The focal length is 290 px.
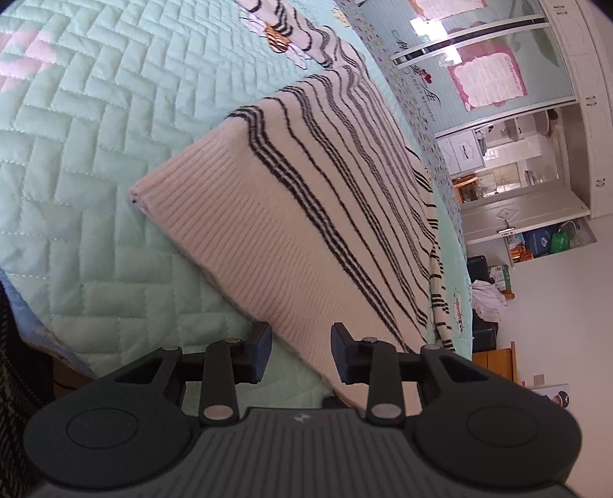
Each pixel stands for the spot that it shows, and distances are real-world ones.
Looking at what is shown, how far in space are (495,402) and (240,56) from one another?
0.282 m

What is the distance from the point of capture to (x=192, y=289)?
0.450 feet

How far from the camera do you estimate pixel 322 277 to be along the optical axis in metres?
0.216

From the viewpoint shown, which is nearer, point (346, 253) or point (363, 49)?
point (346, 253)

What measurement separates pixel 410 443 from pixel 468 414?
0.017m

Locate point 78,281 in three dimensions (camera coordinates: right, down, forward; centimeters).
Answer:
(-9.2, 0.9, 9.1)

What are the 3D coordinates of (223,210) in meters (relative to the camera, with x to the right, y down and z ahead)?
(-0.044, -0.028, 0.157)

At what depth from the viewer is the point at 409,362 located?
0.090m

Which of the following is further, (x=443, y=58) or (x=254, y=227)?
(x=443, y=58)

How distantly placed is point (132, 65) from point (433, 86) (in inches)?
97.40

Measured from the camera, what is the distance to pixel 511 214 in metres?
2.474

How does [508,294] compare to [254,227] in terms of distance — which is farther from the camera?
[508,294]

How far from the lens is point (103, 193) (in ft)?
0.341

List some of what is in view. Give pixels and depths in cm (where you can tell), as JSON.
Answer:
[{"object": "striped sleeve", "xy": [437, 291], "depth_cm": 49.5}, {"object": "striped sweater", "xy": [307, 199], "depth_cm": 22.2}, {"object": "quilted bed", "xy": [96, 126], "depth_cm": 10.1}, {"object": "doorway", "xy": [517, 184]}, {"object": "mint-green quilted bedspread", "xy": [96, 146], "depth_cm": 10.1}]

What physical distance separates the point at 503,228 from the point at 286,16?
9.745 feet

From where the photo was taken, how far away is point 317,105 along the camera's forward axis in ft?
0.913

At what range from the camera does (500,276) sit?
2.093 metres

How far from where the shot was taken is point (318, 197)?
23.4 cm
